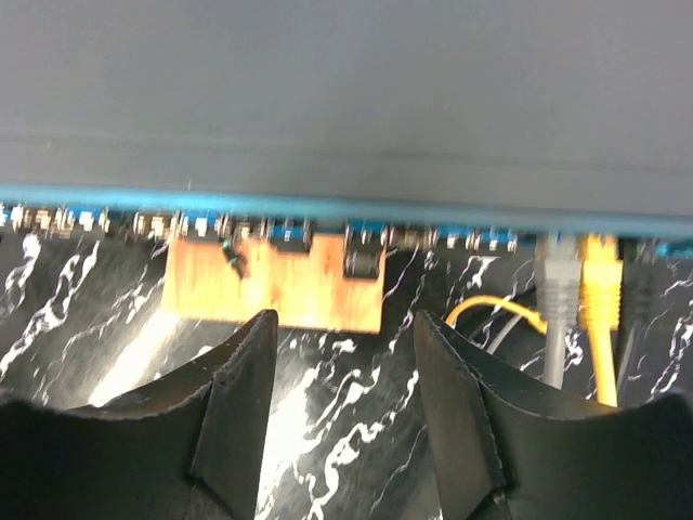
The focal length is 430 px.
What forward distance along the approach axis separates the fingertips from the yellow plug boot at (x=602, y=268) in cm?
0.9cm
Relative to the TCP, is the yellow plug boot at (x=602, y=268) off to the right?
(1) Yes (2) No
(1)
